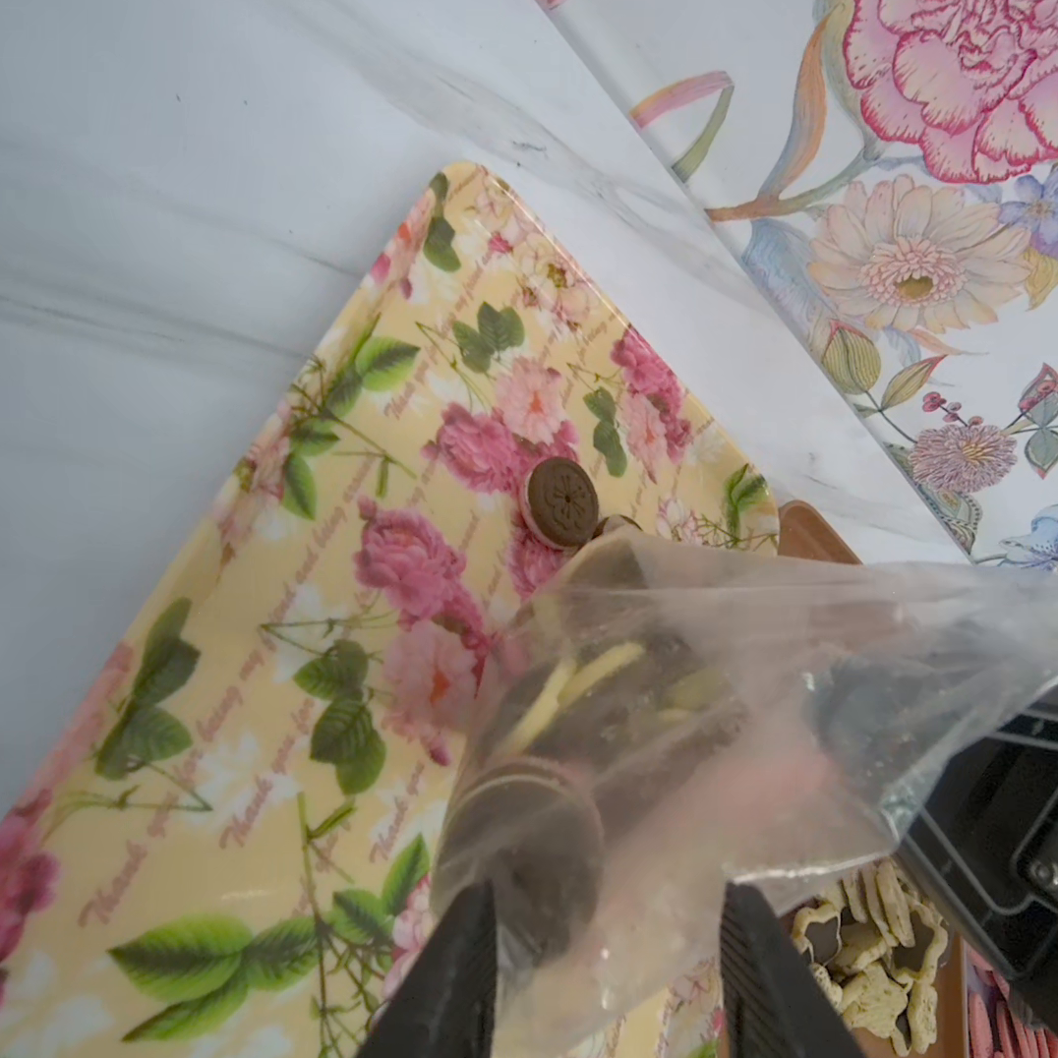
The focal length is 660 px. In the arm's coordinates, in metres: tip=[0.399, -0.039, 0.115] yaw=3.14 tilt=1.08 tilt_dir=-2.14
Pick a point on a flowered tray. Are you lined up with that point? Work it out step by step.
Flowered tray: pixel (174, 942)
Where the gripper would land if lowered vertically: (323, 886)
Offset right in the picture ≈ -0.029 m
Offset up in the picture ≈ -0.009 m
Picture right, in the arm's axes = (cos(yaw), sin(yaw)) = (cos(3.14), sin(3.14)) = (-1.000, 0.002)
Picture up, in the arm's axes = (-sin(yaw), cos(yaw)) = (-0.002, -1.000)
Move = offset right · picture right + offset up · picture up = -0.029 · (-1.000, 0.002) + (-0.009) · (-0.002, -1.000) = (0.029, 0.009) m
Target = tip + move = (0.399, -0.039) + (0.029, 0.009) = (0.428, -0.030) m
Length of the move = √(0.029² + 0.009²) = 0.030 m
Lined up (within 0.02 m)? 0.030 ≥ 0.02, so no
